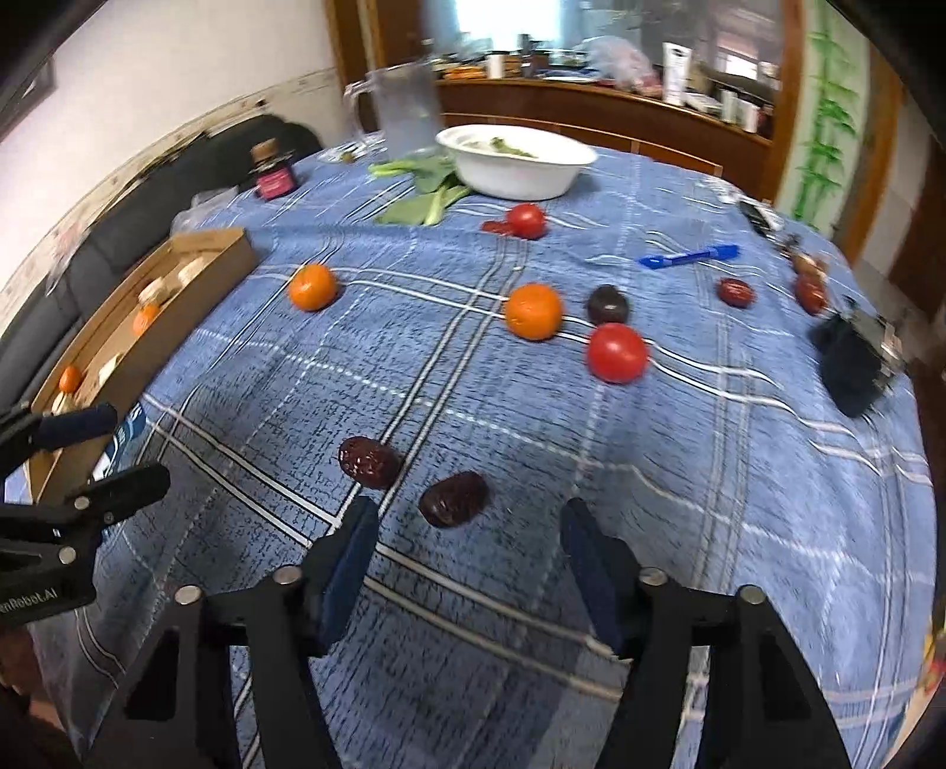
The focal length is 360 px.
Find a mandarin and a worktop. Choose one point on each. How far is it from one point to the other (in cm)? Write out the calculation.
Mandarin: pixel (533, 310), depth ≈ 17.7 cm
Worktop: pixel (739, 474), depth ≈ 13.5 cm
Difference across the image ≈ 12.5 cm
Depth difference = 17.7 − 13.5 = 4.2 cm
Straight-line distance = √(difference across the image² + depth difference²) = √(12.5² + 4.2²) = 13.2 cm
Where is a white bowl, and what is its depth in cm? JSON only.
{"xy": [516, 163], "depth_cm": 24.4}
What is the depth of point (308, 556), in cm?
7.9
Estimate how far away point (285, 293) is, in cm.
24.1
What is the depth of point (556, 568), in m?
0.12
